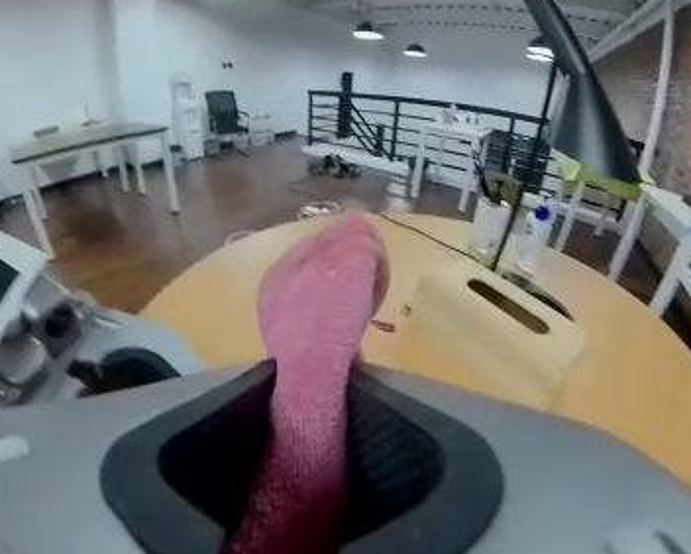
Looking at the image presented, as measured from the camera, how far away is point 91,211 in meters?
2.045

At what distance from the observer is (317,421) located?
0.303ft

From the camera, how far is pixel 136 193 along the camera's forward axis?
241.3cm

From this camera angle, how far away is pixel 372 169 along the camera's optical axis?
3.431 meters

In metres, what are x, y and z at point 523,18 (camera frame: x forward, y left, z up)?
(3.227, -2.937, 3.801)

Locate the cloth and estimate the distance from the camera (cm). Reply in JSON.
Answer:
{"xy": [311, 372], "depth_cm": 9.4}

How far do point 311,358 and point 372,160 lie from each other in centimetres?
346.0

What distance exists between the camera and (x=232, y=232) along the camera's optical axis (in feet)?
6.665

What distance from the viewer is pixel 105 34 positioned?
194.8cm

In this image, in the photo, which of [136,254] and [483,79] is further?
[483,79]

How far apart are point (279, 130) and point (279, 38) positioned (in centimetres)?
151.9

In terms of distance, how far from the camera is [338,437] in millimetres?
94

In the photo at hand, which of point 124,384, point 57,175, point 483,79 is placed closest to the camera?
point 124,384

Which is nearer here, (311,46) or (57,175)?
(57,175)

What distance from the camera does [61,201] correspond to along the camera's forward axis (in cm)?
212.9

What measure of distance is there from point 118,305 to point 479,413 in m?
1.745

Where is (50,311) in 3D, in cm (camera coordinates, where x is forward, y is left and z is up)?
(10.0, 13.4, -2.3)

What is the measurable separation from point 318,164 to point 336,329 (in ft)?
12.116
